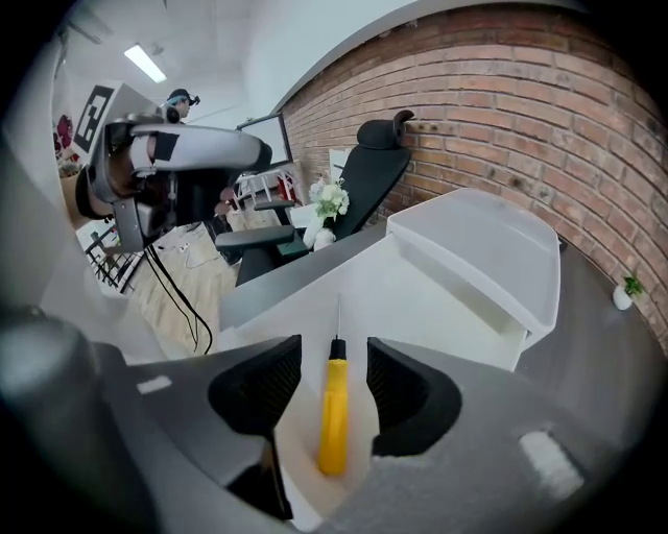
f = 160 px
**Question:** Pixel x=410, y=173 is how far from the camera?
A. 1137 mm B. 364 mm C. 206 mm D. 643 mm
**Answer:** D

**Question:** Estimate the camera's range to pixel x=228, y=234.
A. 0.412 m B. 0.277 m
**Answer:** A

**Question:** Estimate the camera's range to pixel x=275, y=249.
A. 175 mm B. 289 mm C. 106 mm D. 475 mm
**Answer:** D

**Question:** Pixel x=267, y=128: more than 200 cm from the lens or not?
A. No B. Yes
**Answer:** A

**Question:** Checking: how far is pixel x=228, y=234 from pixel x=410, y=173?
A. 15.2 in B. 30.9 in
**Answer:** B

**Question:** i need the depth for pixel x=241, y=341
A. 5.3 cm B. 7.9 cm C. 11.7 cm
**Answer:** C

